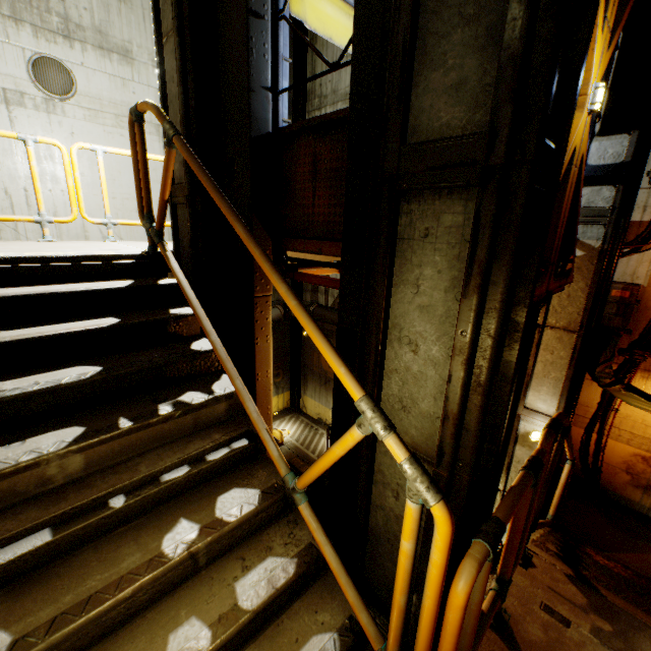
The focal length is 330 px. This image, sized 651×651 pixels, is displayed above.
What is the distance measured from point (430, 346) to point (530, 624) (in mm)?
2389

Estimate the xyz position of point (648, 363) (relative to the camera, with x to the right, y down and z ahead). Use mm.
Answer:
(5938, 701, 5984)

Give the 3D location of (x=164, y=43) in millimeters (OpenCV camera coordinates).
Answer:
(-1635, -2862, 3301)

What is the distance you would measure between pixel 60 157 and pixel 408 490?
32.1 feet

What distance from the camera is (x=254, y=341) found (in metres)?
3.65

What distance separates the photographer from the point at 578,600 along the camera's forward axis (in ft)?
8.41

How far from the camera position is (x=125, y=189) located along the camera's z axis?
8.34m

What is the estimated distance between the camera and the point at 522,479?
1931 mm

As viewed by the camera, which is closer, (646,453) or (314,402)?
(646,453)

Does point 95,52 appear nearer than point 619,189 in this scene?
No

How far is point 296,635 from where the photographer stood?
1.87 m

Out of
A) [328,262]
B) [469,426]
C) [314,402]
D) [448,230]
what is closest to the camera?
[448,230]

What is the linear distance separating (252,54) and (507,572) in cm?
461

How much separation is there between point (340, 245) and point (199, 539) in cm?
250

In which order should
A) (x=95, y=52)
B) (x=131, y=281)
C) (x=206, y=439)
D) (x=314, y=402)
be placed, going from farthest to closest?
(x=314, y=402) → (x=95, y=52) → (x=131, y=281) → (x=206, y=439)

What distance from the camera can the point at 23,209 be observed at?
23.4 ft

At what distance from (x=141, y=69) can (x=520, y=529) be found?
11.2 m

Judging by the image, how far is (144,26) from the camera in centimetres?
786

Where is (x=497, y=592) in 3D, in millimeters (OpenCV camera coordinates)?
(1209, 1873, 2283)

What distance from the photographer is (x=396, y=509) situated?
2.11 m

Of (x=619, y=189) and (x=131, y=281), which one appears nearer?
(x=131, y=281)

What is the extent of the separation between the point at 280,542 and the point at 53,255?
10.0 ft

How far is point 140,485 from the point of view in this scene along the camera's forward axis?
204 cm
